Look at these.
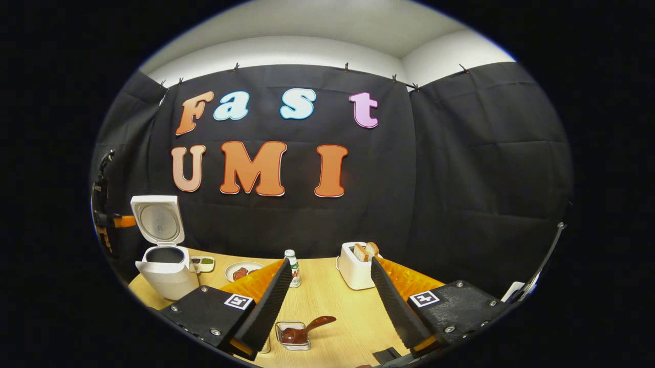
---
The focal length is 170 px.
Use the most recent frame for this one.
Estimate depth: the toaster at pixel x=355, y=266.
around 49.4 cm
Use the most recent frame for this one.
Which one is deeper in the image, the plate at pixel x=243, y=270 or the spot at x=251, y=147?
the spot at x=251, y=147
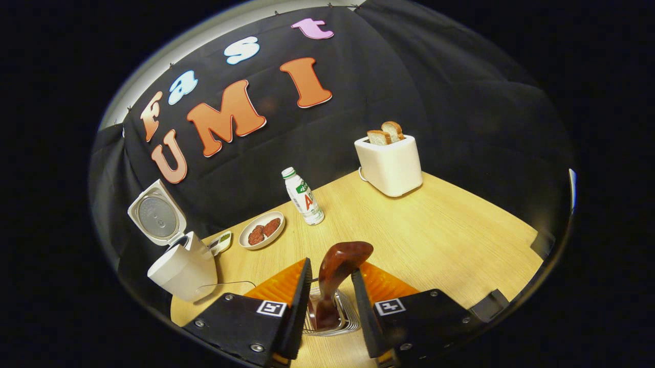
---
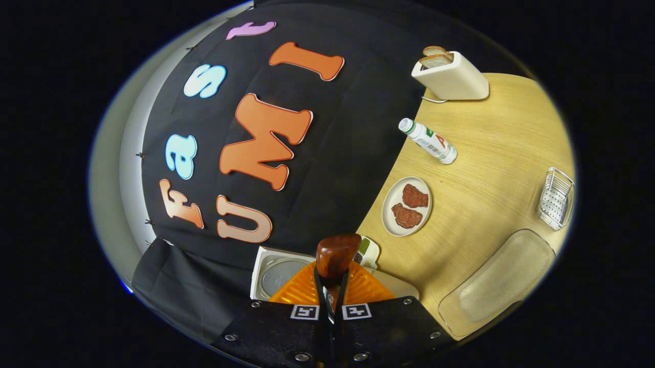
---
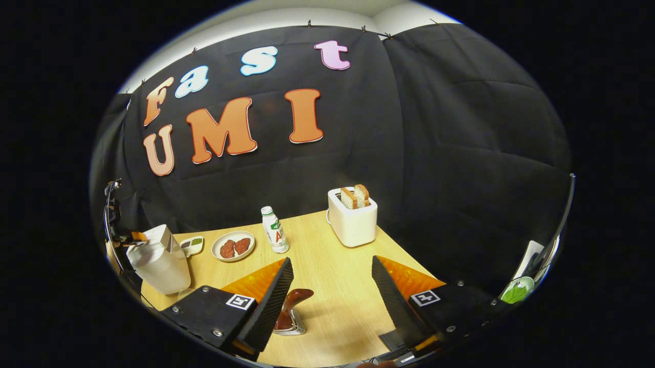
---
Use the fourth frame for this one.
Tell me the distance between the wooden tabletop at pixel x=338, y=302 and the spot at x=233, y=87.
around 102.6 cm
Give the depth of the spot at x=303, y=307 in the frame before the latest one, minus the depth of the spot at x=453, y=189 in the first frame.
-58.0 cm
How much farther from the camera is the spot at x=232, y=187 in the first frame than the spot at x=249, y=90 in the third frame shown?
29.5 cm
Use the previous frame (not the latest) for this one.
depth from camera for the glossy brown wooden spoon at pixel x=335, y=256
around 10.2 cm
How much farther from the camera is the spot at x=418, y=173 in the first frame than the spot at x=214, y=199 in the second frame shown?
15.8 cm
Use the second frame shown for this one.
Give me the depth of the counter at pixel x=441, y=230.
around 25.9 cm
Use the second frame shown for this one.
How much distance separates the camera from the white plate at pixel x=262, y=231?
around 54.2 cm
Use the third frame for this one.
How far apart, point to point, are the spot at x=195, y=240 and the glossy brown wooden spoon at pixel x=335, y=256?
around 108.7 cm
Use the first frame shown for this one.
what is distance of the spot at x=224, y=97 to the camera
around 70.7 cm
